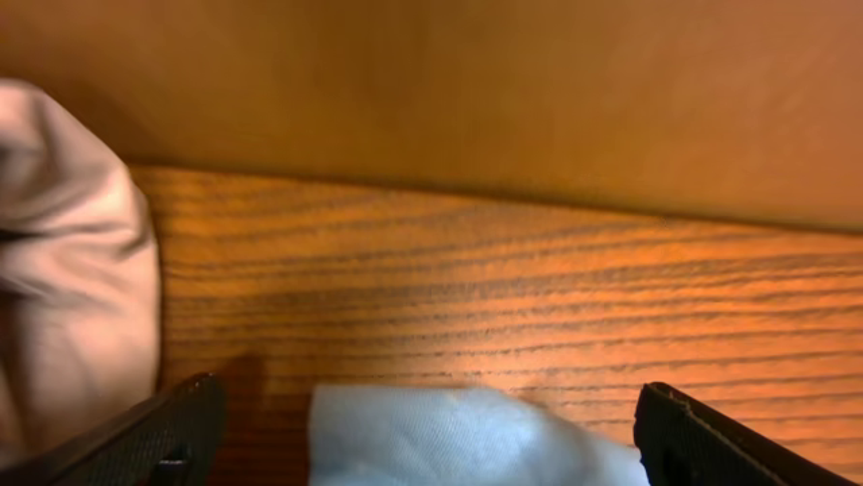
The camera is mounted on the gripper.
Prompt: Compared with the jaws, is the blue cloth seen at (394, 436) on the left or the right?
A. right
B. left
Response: B

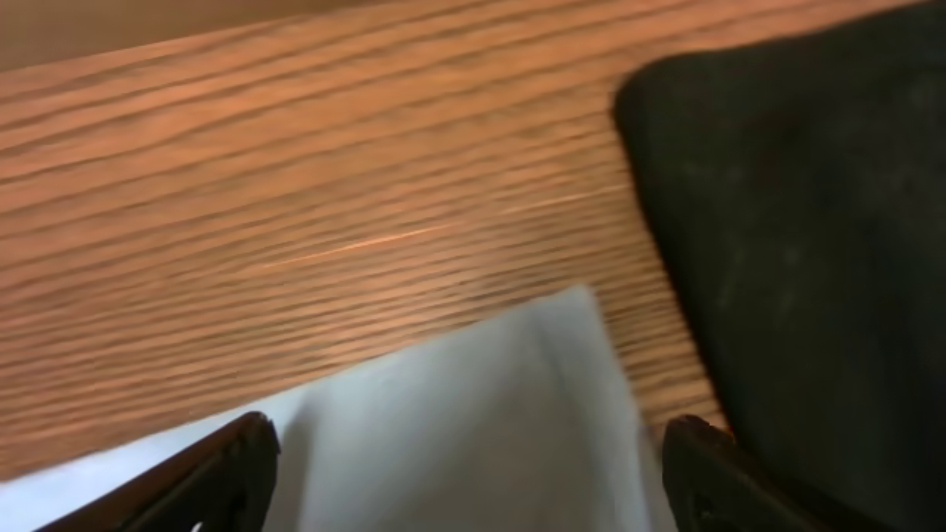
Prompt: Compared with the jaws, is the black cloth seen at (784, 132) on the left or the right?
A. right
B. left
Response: A

